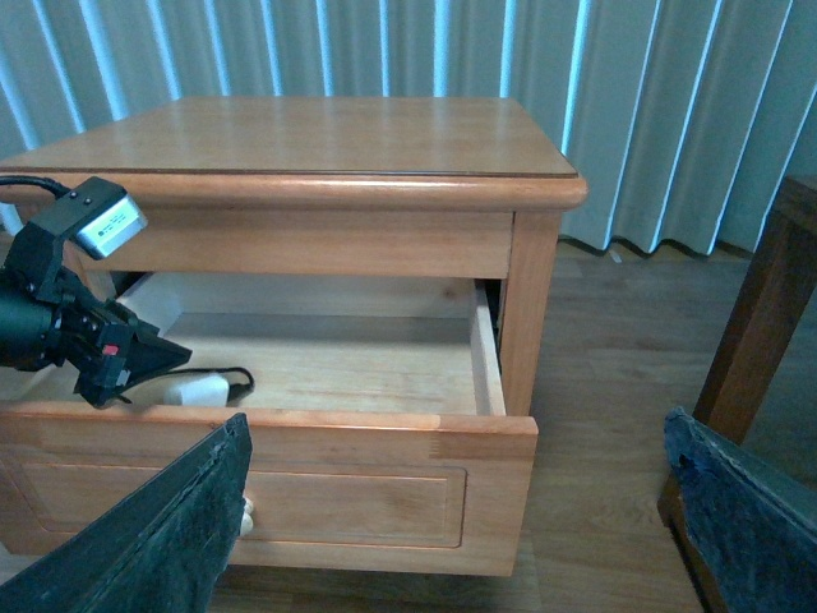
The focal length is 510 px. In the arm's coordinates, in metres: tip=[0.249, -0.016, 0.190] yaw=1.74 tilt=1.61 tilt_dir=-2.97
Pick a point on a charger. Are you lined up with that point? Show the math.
Charger: pixel (192, 391)
Spot straight below the gripper: below the picture
Gap right in the picture: about -0.202 m
Gap up in the picture: about 0.278 m
Picture right, in the arm's axes = (cos(yaw), sin(yaw)) = (cos(1.74), sin(1.74)) = (-0.168, 0.986)
Picture up, in the arm's axes = (-sin(yaw), cos(yaw)) = (-0.986, -0.168)
Move = gap right * picture right + gap up * picture up = -0.202 * (-0.168, 0.986) + 0.278 * (-0.986, -0.168) = (-0.240, -0.246) m
Goal = tip + move = (0.249, -0.016) + (-0.240, -0.246) = (0.009, -0.262) m
Length of the move = sqrt((-0.240)^2 + (-0.246)^2) = 0.344 m
Lined up (within 0.02 m)? 0.344 >= 0.02, so no
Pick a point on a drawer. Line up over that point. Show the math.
Drawer: pixel (383, 433)
Spot straight below the gripper: below the picture
Gap right in the picture: about -0.026 m
Gap up in the picture: about 0.145 m
Picture right, in the arm's axes = (cos(yaw), sin(yaw)) = (cos(1.74), sin(1.74)) = (-0.168, 0.986)
Picture up, in the arm's axes = (-sin(yaw), cos(yaw)) = (-0.986, -0.168)
Move = gap right * picture right + gap up * picture up = -0.026 * (-0.168, 0.986) + 0.145 * (-0.986, -0.168) = (-0.139, -0.050) m
Goal = tip + move = (0.249, -0.016) + (-0.139, -0.050) = (0.110, -0.066) m
Length of the move = sqrt((-0.139)^2 + (-0.050)^2) = 0.148 m
Lined up before the move (within 0.02 m)? 0.148 >= 0.02, so no
